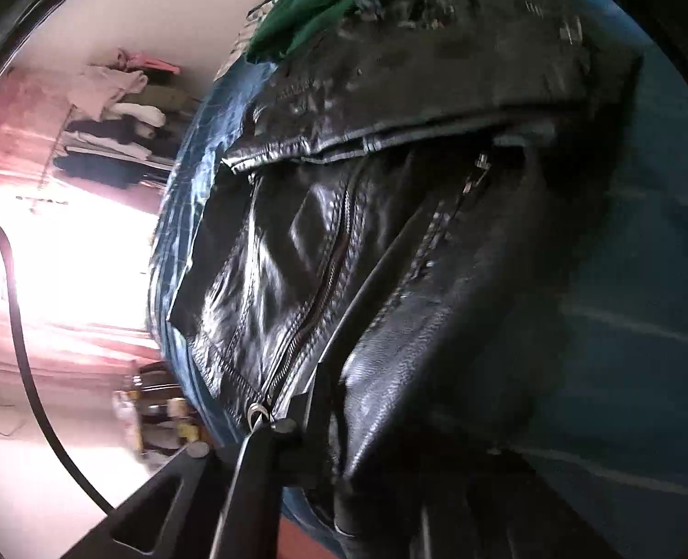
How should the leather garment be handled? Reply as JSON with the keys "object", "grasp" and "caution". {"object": "black leather jacket", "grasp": "pinch a fold of the material and lift slowly", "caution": "avoid scratching the leather or pulling on the zippers"}
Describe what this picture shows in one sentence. A shiny black leather jacket with zippers lies on a blue bed-like surface in front of a robot gripper, with a bright window and a pile of clothes in the background.
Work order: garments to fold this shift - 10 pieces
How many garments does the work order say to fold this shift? 10 pieces
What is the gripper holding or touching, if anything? The gripper's tips appear to be touching the black leather jacket.
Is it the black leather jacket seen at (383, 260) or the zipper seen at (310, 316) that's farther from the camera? Looking at the black leather jacket seen at (383, 260) and the zipper seen at (310, 316), the one further back is the zipper.
